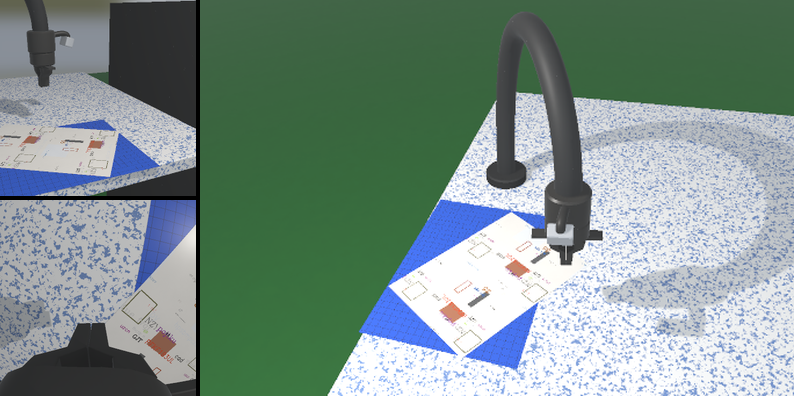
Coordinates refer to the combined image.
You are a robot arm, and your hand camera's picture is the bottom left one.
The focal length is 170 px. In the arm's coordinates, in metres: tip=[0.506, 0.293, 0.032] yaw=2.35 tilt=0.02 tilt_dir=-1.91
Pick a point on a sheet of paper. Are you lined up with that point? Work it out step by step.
Sheet of paper: pixel (193, 303)
Spot straight below the gripper: (98, 295)
Gap right in the picture ≈ 0.125 m
Gap up in the picture ≈ -0.014 m
Picture right, in the arm's axes = (cos(yaw), sin(yaw)) = (cos(2.35), sin(2.35)) = (-0.703, 0.711)
Picture up, in the arm's axes = (-sin(yaw), cos(yaw)) = (-0.711, -0.703)
Move = gap right × picture right + gap up × picture up = 0.125 × (-0.703, 0.711) + (-0.014) × (-0.711, -0.703) = (-0.078, 0.099) m
New position = tip + move = (0.506, 0.293) + (-0.078, 0.099) = (0.428, 0.392) m
Distance to move = √((-0.078)² + 0.099²) = 0.126 m
Lined up (within 0.02 m)? 0.126 ≥ 0.02, so no
